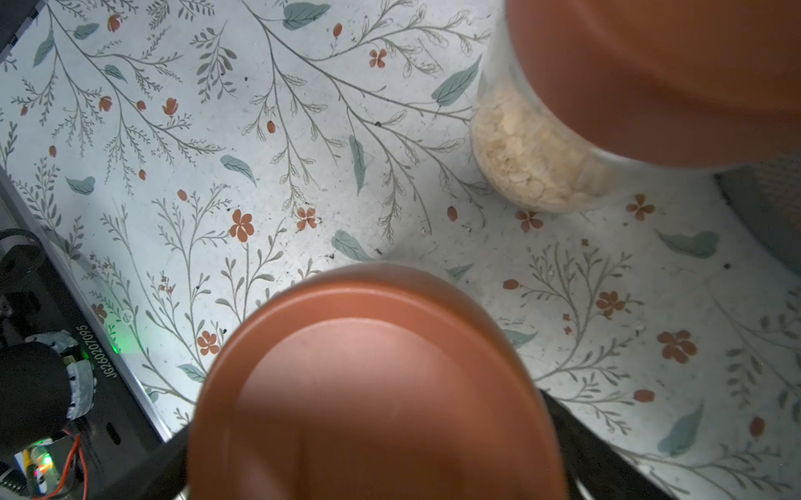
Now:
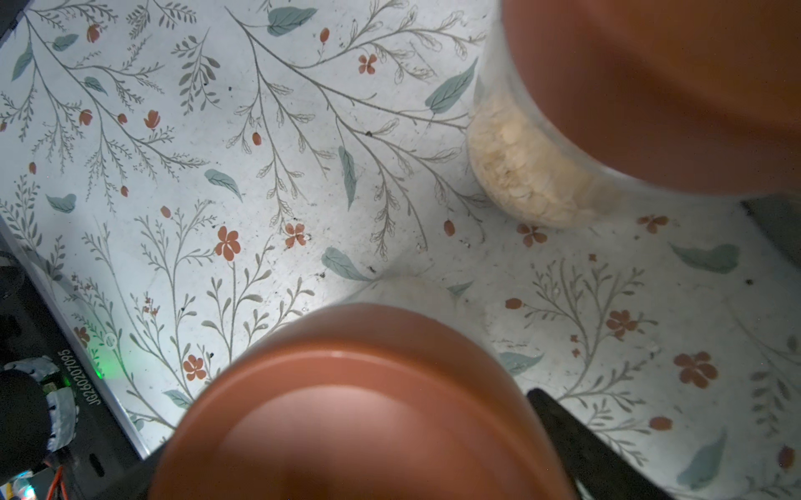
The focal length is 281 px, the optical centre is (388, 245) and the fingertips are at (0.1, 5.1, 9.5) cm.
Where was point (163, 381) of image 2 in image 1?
[178, 355]
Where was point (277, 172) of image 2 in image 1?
[290, 158]
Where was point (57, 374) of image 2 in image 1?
[76, 347]
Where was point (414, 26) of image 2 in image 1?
[423, 24]
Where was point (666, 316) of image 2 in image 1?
[651, 297]
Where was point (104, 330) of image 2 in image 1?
[121, 307]
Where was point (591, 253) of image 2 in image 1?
[583, 238]
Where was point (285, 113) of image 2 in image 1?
[298, 103]
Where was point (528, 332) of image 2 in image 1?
[524, 311]
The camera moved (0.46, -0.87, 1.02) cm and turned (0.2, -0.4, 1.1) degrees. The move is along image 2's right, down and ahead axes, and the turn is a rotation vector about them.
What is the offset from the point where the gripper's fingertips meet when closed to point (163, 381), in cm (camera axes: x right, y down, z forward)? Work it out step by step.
Match in image 1: (178, 355)
Lens distortion: small
Corrected for the turn = (178, 355) rotated by (-0.2, 0.4, -1.1) degrees = (183, 360)
Parallax in y = 360 − 381 = -21 px
Pixels from centre = 360 − 245 = 115 px
Depth = (focal length × move down − pixels from centre × move ahead) / parallax = (281 × (-0.87) − 115 × 1.02) / (-21) = (-244.47 − 117.3) / (-21) = -361.77 / (-21) = 17.2 cm
Right of the camera ≈ -13.7 cm
Down from the camera ≈ 7.8 cm
From the fingertips = (right, down, depth) − fingertips = (-13.7, 7.8, 17.2) − (0.1, 5.1, 9.5) = (-13.8, 2.7, 7.7) cm
Is that point where the fingertips would close? no
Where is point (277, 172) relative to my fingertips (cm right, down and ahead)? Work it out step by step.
Match in image 1: (290, 158)
Lens distortion: small
Corrected for the turn = (290, 158) rotated by (-0.2, 0.4, -1.1) degrees = (291, 161)
Parallax in x = 291 − 277 = 14 px
Pixels from centre = 291 − 388 = -97 px
Depth = (focal length × move right − pixels from centre × move ahead) / parallax = (281 × 0.46 − (-97) × 1.02) / 14 = (129.26 − (-98.94)) / 14 = 228.2 / 14 = 16.3 cm
Right of the camera ≈ -6.4 cm
Down from the camera ≈ -4.0 cm
From the fingertips = (right, down, depth) − fingertips = (-6.4, -4.0, 16.3) − (0.1, 5.1, 9.5) = (-6.5, -9.1, 6.8) cm
Is that point where the fingertips would close? no
